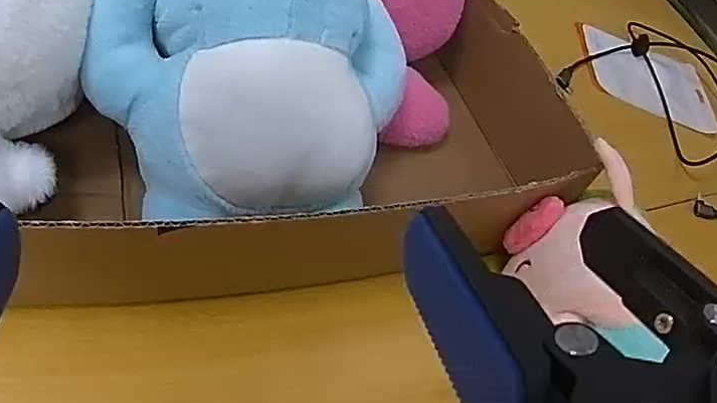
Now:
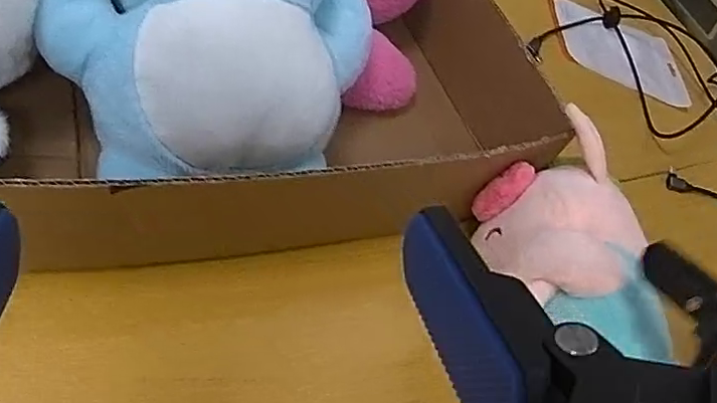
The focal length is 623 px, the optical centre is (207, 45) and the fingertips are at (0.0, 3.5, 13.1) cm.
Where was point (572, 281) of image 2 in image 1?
[599, 313]
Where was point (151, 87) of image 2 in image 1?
[195, 130]
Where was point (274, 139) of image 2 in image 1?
[313, 178]
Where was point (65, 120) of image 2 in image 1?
[109, 158]
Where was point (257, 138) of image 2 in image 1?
[298, 177]
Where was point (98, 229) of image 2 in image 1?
[142, 265]
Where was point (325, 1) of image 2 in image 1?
[362, 44]
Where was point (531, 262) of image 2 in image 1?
[560, 295]
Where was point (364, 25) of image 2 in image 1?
[399, 64]
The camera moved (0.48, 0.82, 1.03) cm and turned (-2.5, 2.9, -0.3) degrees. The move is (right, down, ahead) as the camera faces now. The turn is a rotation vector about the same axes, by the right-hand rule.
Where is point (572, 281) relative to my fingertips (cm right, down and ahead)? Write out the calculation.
In image 1: (599, 313)
Lens distortion: too large to triangulate
Depth ≈ 23.7 cm
Right of the camera ≈ 16.8 cm
Down from the camera ≈ 10.9 cm
From the fingertips = (right, down, depth) - fingertips = (16.8, 10.9, 23.7) - (0.0, 3.5, 13.1) = (16.8, 7.4, 10.6) cm
Would closing now pinch that exact spot? no
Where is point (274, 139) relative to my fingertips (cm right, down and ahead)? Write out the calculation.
In image 1: (313, 178)
Lens distortion: too large to triangulate
Depth ≈ 27.3 cm
Right of the camera = (x - centre x) · depth / focal length = (274 - 207) · 27.3 / 623 = 2.9 cm
Down from the camera = (y - centre y) · depth / focal length = (139 - 45) · 27.3 / 623 = 4.1 cm
From the fingertips = (right, down, depth) - fingertips = (2.9, 4.1, 27.3) - (0.0, 3.5, 13.1) = (2.9, 0.6, 14.2) cm
Would closing now pinch that exact spot? no
